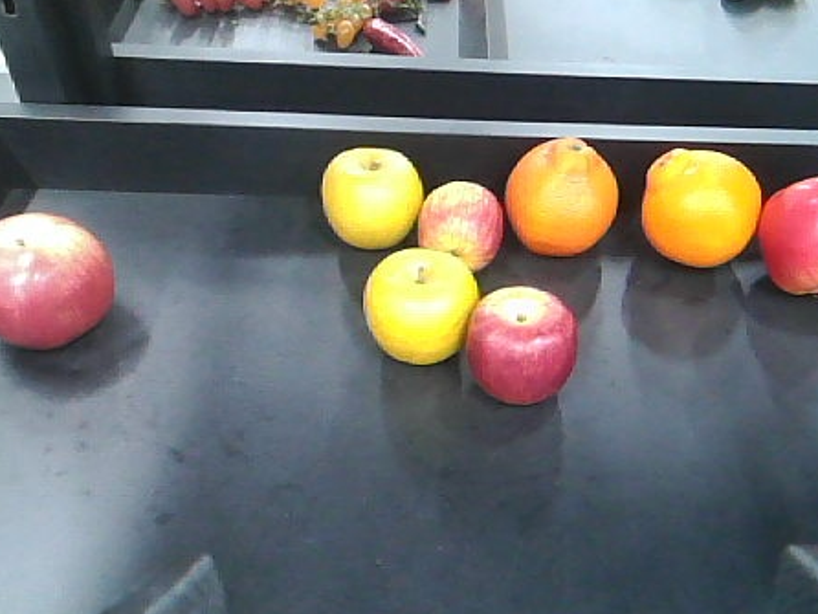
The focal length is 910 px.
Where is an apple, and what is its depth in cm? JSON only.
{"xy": [35, 272], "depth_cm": 59.2}
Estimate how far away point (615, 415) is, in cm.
63.3
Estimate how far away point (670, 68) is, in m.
0.844
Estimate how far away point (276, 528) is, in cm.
55.1
